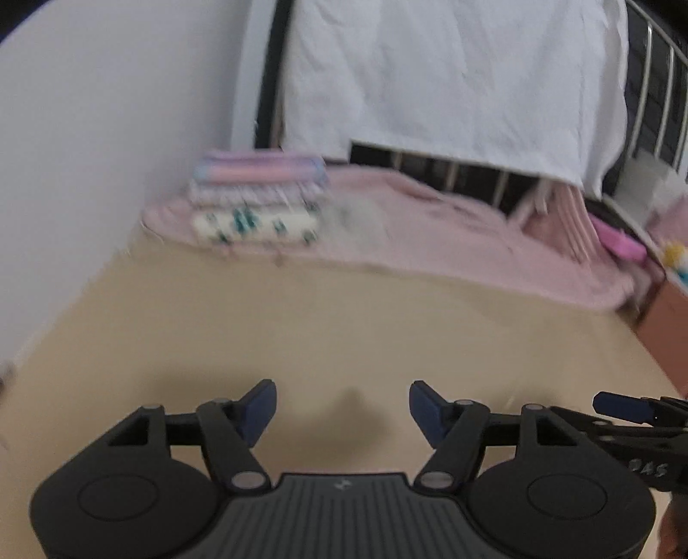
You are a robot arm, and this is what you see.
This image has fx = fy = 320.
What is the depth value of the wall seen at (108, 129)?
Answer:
Estimated at 10.1 in.
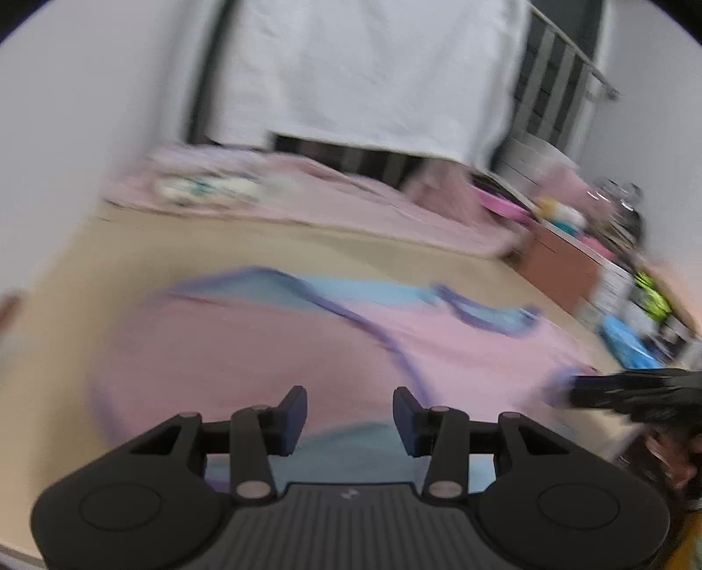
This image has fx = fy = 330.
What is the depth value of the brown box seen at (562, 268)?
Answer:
Estimated at 23.7 in.
